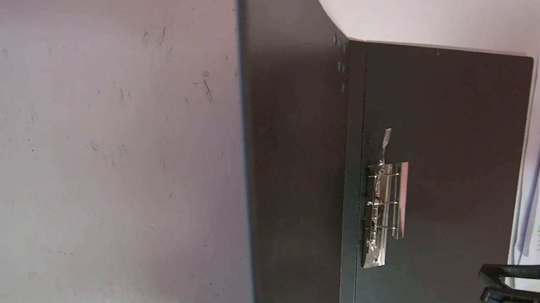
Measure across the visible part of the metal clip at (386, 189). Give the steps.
Physical span: about 13.2 cm
Edge pixels: (382, 265), (390, 128)
Apparent span = sqrt((390 - 382)^2 + (265 - 128)^2) = 137 px
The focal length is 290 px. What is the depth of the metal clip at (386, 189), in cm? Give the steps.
Depth = focal length * physical span / apparent span = 290 * 13.2 / 137 = 27.9 cm
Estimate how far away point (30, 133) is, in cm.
18.1
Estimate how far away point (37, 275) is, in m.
0.195
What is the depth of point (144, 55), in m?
0.196
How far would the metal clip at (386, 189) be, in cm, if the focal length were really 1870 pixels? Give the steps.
Depth = focal length * physical span / apparent span = 1870 * 13.2 / 137 = 180.2 cm
